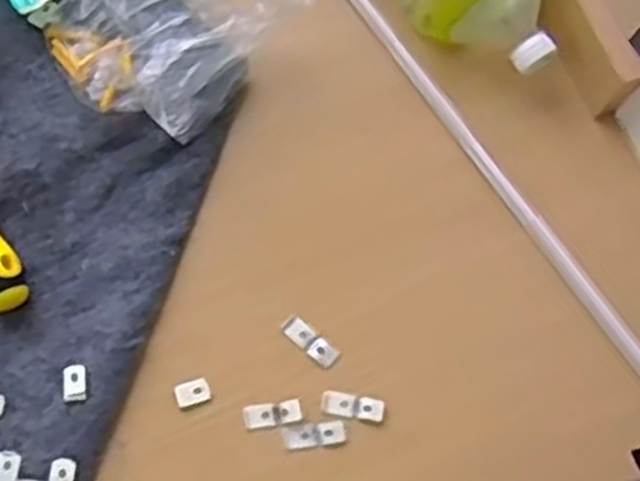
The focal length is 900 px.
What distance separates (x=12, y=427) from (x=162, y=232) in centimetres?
15.7

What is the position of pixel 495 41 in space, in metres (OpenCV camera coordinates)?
(0.124, -0.141, 0.639)

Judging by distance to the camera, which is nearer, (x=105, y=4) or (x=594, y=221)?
(x=105, y=4)

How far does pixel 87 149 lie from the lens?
609 millimetres

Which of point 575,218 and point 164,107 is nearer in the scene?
point 164,107

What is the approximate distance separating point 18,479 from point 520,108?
0.436 metres

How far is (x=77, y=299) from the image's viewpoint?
1.940 ft

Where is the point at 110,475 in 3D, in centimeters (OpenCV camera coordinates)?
(-13.3, 14.9, 57.5)

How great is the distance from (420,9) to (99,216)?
0.270 meters

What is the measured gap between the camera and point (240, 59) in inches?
22.74

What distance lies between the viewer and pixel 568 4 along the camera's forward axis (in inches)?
24.73

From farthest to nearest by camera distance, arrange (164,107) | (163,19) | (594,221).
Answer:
(594,221), (163,19), (164,107)

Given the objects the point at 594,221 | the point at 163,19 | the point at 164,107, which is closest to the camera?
the point at 164,107

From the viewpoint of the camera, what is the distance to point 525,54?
2.067ft

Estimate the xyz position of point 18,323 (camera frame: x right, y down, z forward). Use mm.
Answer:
(-200, 55, 586)

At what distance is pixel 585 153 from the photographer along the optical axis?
66.9 cm

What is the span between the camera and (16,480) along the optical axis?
0.551 meters

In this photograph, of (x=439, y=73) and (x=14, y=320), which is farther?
(x=439, y=73)

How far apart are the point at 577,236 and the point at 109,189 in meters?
0.345

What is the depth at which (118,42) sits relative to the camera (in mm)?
603

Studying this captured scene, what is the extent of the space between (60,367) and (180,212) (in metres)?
0.129

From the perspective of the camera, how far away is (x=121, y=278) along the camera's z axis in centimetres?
59.5

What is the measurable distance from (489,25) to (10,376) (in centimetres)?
40.3
